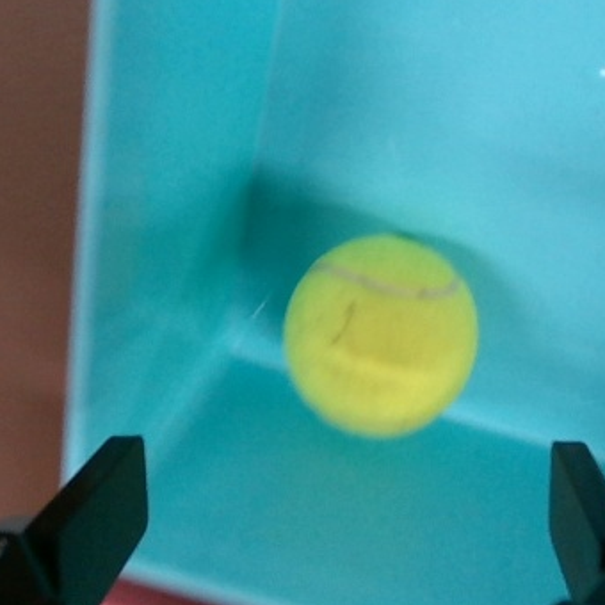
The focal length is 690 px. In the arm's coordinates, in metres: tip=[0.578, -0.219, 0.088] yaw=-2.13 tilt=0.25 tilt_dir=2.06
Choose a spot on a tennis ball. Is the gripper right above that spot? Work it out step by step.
Tennis ball: at (381, 319)
Going straight down, the gripper lands at: (395, 299)
Error right in the picture ≈ -0.004 m
Error up in the picture ≈ -0.007 m
Picture right, in the arm's axes = (cos(yaw), sin(yaw)) = (cos(-2.13), sin(-2.13)) = (-0.531, -0.848)
Picture up, in the arm's axes = (-sin(yaw), cos(yaw)) = (0.848, -0.531)
Move = error right × picture right + error up × picture up = -0.004 × (-0.531, -0.848) + (-0.007) × (0.848, -0.531) = (-0.004, 0.007) m
New position = tip + move = (0.578, -0.219) + (-0.004, 0.007) = (0.574, -0.212) m
Distance to move = √((-0.004)² + 0.007²) = 0.008 m
Lined up (within 0.02 m)? 0.008 < 0.02, so yes
